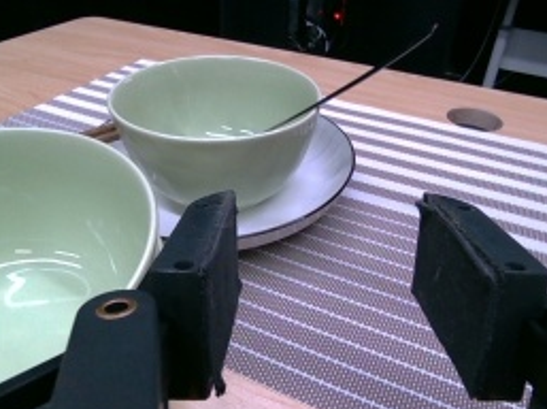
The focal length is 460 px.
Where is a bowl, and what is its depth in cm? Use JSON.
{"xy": [196, 107], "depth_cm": 32.1}
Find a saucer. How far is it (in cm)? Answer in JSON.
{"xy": [326, 158], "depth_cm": 32.2}
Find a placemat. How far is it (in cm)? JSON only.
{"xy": [333, 339], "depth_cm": 22.1}
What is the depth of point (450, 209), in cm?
9.4
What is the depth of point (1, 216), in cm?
19.1
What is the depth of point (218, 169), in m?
0.235
